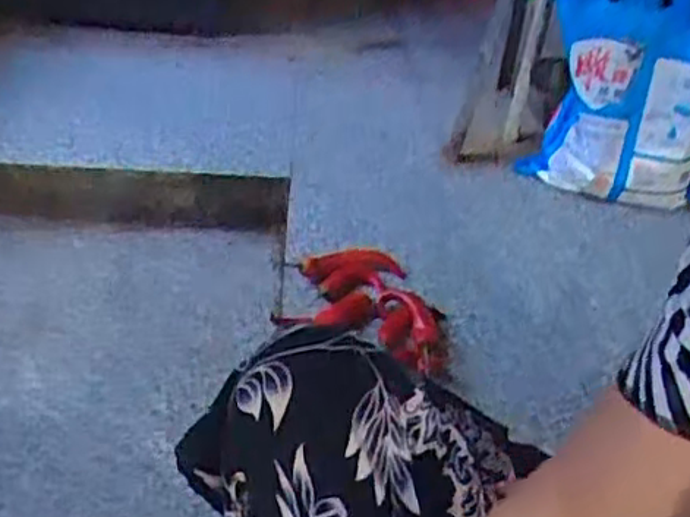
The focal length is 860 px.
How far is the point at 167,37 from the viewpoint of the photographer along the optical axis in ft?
6.331

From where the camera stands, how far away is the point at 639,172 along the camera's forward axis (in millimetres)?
1358

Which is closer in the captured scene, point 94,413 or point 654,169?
point 94,413

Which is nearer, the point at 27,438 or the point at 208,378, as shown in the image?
the point at 27,438

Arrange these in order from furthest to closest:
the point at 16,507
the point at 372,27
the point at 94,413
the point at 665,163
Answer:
the point at 372,27
the point at 665,163
the point at 94,413
the point at 16,507

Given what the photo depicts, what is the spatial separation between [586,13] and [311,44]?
63.6 centimetres

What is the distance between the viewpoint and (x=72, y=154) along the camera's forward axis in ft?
4.573

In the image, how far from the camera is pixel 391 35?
208.0cm

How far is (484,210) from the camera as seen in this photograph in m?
1.359

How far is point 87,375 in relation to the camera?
112.9 cm

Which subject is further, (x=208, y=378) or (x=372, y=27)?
(x=372, y=27)

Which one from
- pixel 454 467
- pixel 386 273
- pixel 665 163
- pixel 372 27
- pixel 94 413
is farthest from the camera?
pixel 372 27

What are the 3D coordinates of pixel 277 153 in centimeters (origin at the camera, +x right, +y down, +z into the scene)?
(-11.9, -18.4, 150.0)

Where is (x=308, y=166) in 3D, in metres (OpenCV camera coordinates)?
(-0.063, -0.156, 1.448)

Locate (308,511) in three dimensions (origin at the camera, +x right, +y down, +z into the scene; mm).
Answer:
(-20, 138, 461)

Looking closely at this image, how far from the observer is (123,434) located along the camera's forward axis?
1050 mm

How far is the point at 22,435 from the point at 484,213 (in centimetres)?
75.2

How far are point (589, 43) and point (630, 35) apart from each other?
0.061 meters

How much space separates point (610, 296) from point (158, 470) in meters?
0.638

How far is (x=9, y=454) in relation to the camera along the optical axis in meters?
0.991

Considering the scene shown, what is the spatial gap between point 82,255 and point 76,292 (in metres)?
0.084

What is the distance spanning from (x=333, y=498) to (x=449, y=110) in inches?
49.32

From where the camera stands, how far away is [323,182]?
55.48 inches
